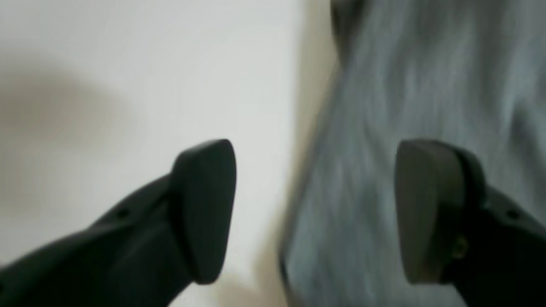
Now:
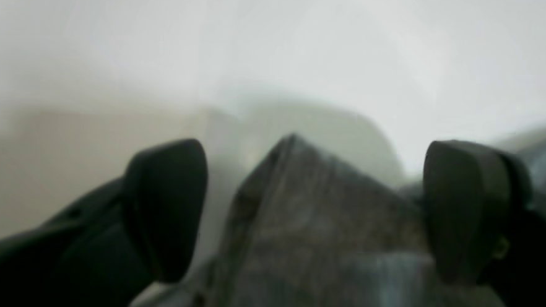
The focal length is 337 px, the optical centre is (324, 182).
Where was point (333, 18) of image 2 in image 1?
out of view
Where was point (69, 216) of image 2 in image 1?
on the gripper
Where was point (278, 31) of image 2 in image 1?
out of view
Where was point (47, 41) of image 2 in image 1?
out of view
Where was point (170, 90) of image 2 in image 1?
out of view
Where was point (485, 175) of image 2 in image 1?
on the gripper
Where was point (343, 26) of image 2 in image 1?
out of view
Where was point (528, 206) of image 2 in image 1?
on the gripper
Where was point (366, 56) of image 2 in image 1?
out of view
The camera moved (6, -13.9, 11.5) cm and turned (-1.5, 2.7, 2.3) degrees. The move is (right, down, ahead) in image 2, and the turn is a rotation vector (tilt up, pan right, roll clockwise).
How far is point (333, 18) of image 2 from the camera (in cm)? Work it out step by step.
Same point in image 1: out of view, so can't triangulate
Depth ≈ 12.7 cm
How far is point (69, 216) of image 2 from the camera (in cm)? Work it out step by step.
Same point in image 1: it moves with the camera, so can't triangulate
Depth ≈ 6.8 cm
